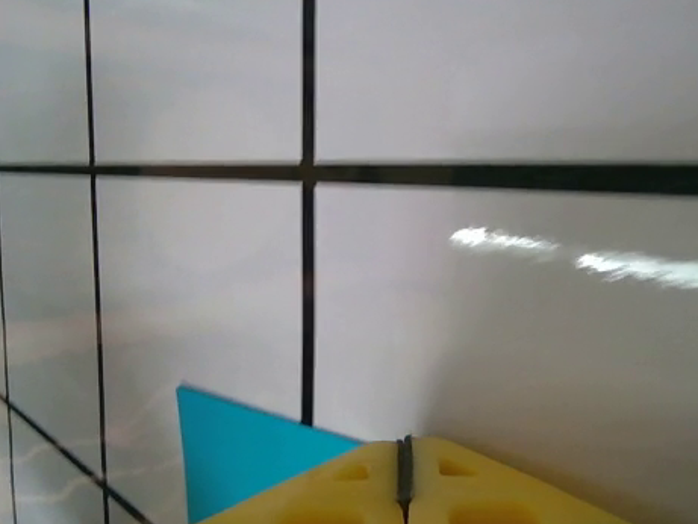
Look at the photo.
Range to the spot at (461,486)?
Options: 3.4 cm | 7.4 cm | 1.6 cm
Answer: 7.4 cm
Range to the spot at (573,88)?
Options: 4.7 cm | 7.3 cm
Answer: 7.3 cm
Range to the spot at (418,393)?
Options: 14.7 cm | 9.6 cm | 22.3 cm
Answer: 9.6 cm
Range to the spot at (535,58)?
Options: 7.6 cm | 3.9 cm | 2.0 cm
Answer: 7.6 cm
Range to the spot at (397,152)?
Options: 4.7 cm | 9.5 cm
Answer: 9.5 cm
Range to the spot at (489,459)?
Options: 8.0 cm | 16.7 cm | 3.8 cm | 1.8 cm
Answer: 8.0 cm
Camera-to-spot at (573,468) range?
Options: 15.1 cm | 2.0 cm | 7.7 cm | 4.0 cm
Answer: 7.7 cm
